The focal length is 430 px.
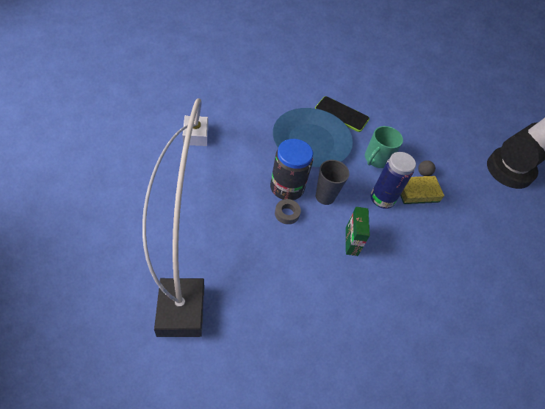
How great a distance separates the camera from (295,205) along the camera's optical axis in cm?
102.2

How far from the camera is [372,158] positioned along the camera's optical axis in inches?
42.81

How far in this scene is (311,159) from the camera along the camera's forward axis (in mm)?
955

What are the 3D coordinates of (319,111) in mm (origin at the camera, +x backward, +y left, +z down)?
(-1220, -133, -266)

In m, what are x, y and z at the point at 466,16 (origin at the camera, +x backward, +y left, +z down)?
(-1.660, -0.755, -0.733)

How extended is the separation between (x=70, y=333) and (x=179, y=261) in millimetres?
245

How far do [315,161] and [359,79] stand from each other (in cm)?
40.3

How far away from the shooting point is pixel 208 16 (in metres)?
1.459

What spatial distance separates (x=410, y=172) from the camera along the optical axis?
95.8cm

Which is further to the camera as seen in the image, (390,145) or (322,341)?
(390,145)

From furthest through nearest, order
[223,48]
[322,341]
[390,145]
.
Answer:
1. [223,48]
2. [390,145]
3. [322,341]

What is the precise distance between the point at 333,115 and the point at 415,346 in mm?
650

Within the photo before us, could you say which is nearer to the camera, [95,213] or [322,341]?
[322,341]

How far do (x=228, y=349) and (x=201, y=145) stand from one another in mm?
529

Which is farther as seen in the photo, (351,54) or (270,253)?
(351,54)

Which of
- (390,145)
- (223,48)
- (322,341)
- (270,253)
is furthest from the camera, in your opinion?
(223,48)

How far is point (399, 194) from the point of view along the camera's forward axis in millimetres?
1026

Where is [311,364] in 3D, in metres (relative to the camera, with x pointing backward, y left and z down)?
(-0.833, -0.075, 0.310)

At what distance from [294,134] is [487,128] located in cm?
60.0

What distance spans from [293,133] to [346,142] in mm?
147

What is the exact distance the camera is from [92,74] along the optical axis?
1.228 m

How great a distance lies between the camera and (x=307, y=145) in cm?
97.6

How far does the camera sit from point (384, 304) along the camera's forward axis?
36.33 inches
